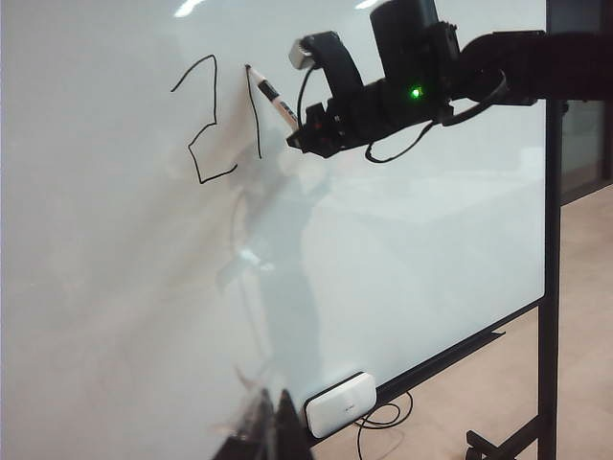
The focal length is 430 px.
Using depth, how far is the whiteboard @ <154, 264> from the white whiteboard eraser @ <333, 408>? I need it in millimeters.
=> 365
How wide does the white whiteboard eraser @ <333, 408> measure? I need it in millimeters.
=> 65
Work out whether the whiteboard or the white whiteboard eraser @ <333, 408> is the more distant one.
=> white whiteboard eraser
